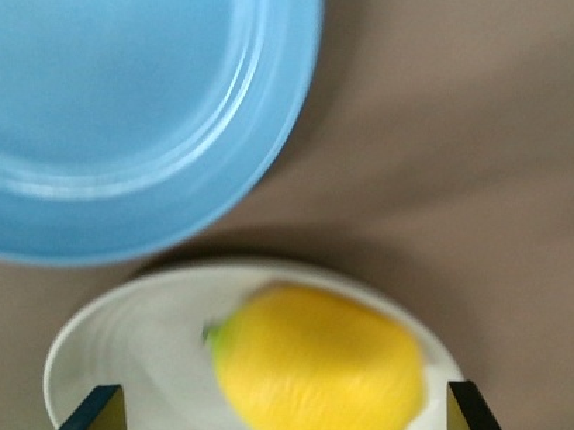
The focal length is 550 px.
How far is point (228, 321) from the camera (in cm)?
22.9
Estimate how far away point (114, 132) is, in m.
0.190
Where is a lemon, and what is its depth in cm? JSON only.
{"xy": [317, 368], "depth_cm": 21.1}
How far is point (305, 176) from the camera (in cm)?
21.0
